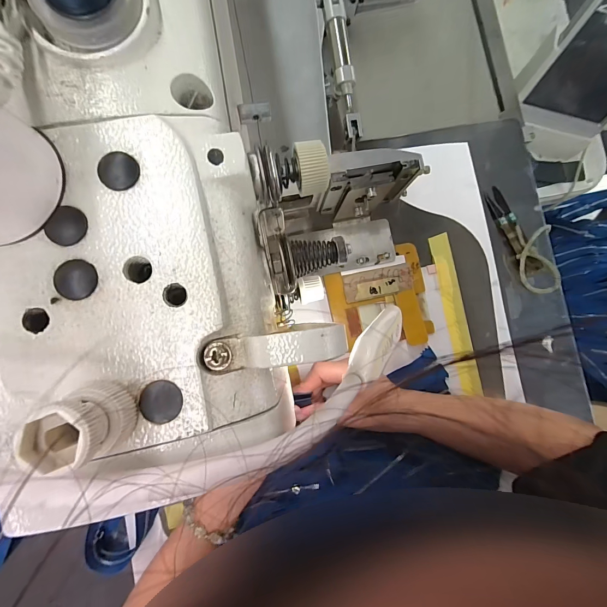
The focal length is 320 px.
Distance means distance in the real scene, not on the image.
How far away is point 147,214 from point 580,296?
78.1cm

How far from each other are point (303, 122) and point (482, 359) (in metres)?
0.323

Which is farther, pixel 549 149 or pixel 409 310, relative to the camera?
pixel 549 149

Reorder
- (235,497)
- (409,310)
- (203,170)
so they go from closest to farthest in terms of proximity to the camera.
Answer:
(203,170) → (235,497) → (409,310)

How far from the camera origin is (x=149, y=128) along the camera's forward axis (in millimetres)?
102

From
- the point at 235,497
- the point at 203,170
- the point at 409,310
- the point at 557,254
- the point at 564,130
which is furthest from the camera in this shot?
the point at 557,254

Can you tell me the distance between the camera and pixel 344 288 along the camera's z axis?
359mm

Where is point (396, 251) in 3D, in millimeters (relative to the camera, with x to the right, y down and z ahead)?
(109, -61, 367)

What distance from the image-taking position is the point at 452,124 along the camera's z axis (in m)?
0.396

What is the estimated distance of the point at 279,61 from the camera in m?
0.270

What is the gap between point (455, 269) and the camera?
376mm

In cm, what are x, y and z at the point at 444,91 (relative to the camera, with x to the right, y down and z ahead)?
(17.8, -26.8, 39.8)

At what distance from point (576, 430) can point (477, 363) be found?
0.344 ft

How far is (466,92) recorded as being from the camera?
40.1cm

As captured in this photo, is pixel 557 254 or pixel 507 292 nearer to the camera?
pixel 507 292

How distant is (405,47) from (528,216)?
0.850ft

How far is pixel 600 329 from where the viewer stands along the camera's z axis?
60.3 cm

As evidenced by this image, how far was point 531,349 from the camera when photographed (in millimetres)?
380

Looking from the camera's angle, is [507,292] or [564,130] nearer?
[507,292]

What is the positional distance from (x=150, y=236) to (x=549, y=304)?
1.458 ft

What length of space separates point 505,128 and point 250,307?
0.454m

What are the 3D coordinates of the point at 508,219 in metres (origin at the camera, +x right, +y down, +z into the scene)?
(0.249, -0.103, 0.383)

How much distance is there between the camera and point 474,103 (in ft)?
1.319
